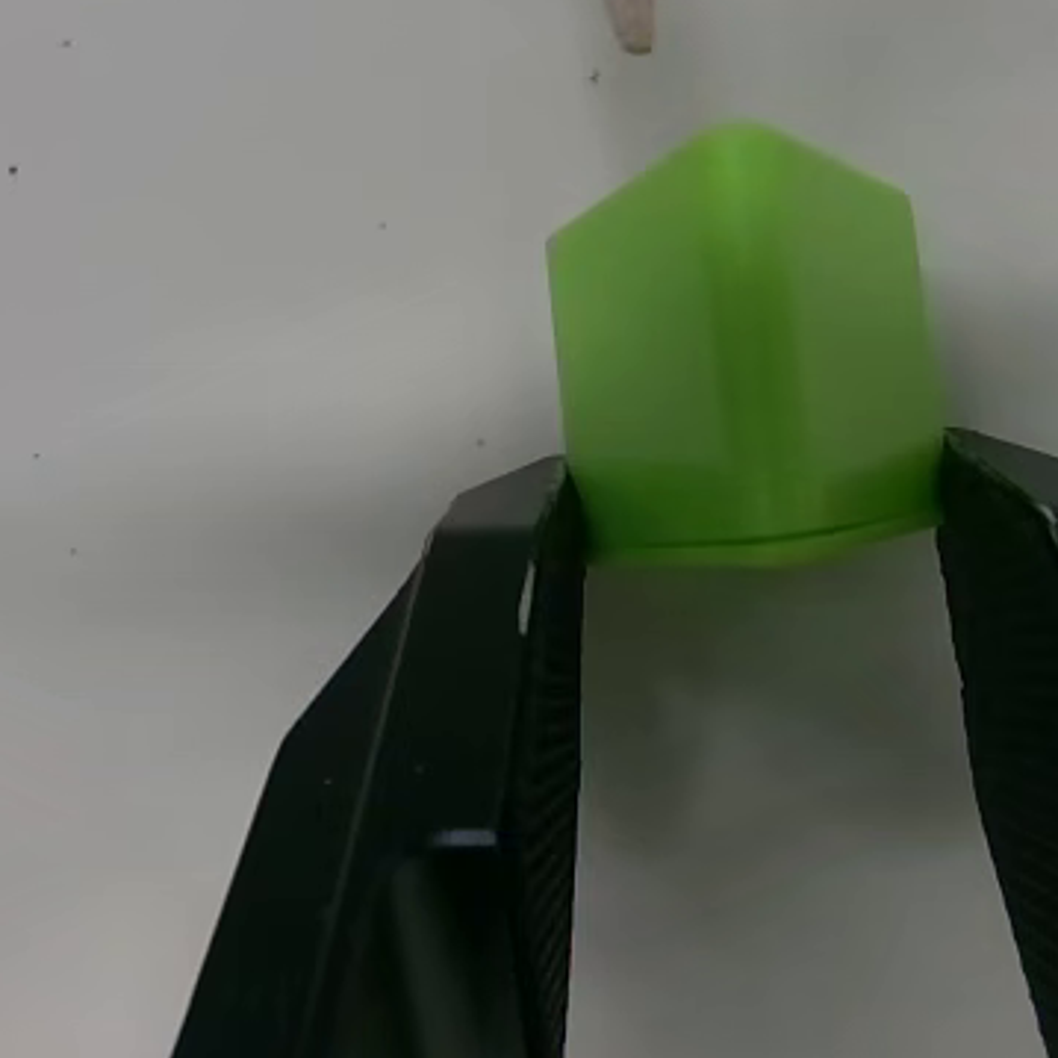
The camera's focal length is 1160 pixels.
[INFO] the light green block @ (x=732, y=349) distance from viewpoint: 7.8 cm
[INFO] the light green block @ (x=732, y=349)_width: 3.0 cm
